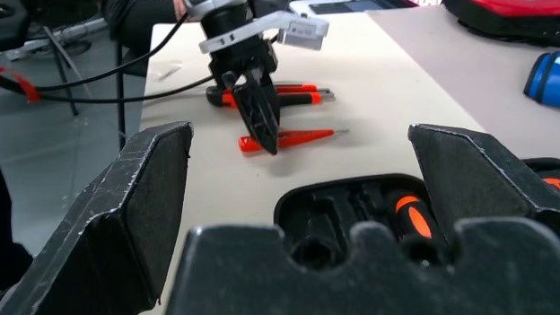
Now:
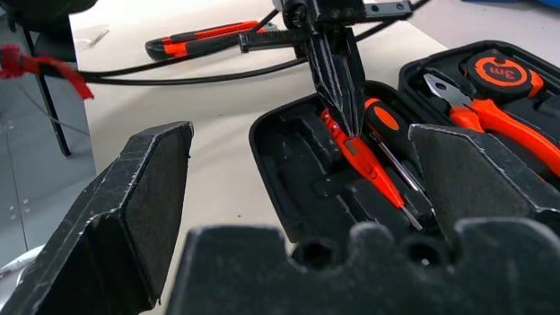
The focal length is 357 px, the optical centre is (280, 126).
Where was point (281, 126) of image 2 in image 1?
[311, 205]
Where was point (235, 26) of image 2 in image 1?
[293, 87]
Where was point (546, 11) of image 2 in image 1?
out of view
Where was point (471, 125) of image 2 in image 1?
hidden
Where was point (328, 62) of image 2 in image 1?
moved
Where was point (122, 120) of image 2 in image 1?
hidden
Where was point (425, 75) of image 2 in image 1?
hidden
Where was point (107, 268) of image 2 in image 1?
on the gripper
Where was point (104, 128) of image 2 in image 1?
hidden
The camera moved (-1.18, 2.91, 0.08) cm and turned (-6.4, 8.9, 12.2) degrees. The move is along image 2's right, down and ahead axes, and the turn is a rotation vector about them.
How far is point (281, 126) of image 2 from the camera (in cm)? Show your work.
Same point in image 1: (311, 205)
Lens distortion: small
Without the rotation = (311, 205) rotated by (6.4, -8.9, -12.2) degrees = (267, 162)
Shift in y = 162 − 126 = 36 px
Pixels from centre = 162 − 126 = 36 px
Depth = (focal length × move down − pixels from centre × move ahead) ÷ shift = (357 × 2.91 − 36 × 0.08) ÷ 36 = (1038.87 − 2.88) ÷ 36 = 1035.99 ÷ 36 = 28.8 cm
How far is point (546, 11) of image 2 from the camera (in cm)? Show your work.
Same point in image 1: out of view, so can't triangulate
Estimated depth ≈ 43.2 cm
